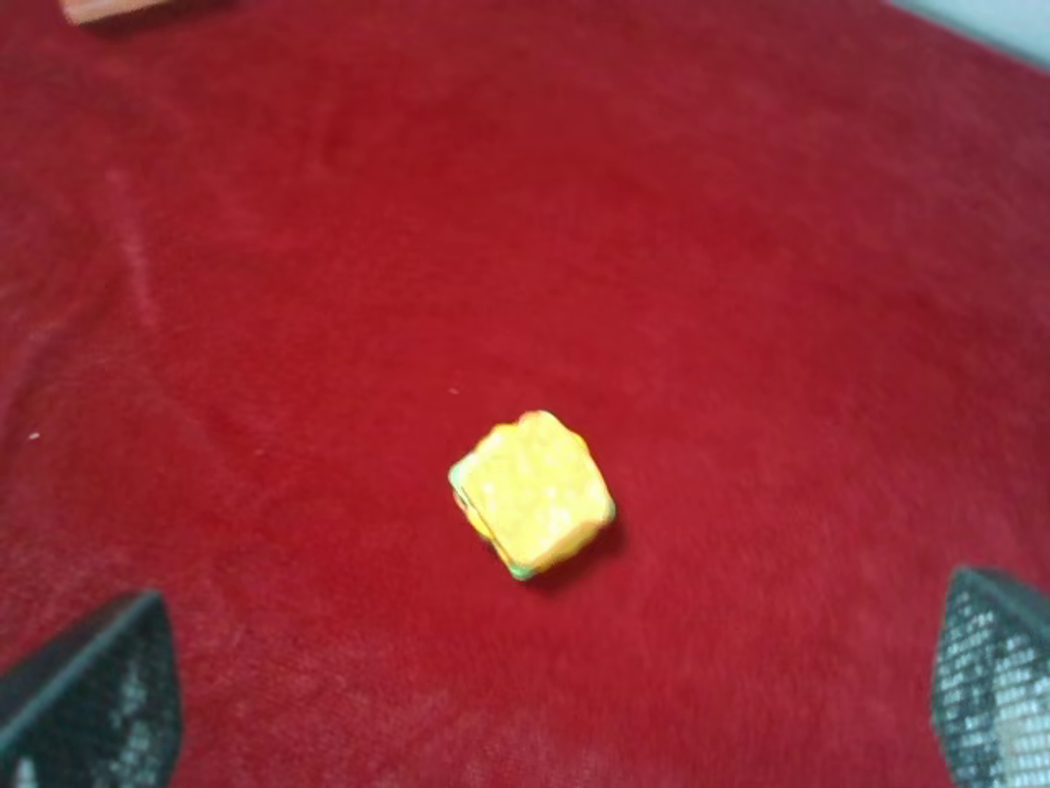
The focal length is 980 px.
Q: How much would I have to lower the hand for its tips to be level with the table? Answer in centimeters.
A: The drop is 29.6 centimetres.
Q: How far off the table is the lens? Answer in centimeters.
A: The camera is at 41.8 centimetres.
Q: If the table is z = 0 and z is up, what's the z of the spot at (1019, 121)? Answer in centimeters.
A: It's 0.0 centimetres up.
